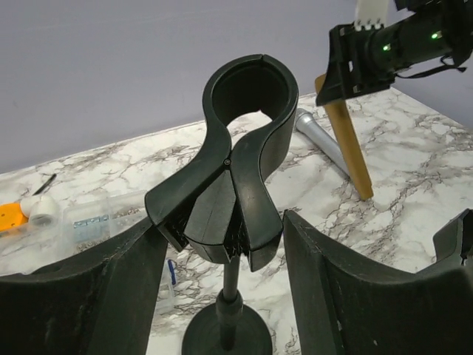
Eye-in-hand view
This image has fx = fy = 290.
Tell the distance of the fingers tips to the stand near (227, 327). Give it in mm.

Something like 182 mm.

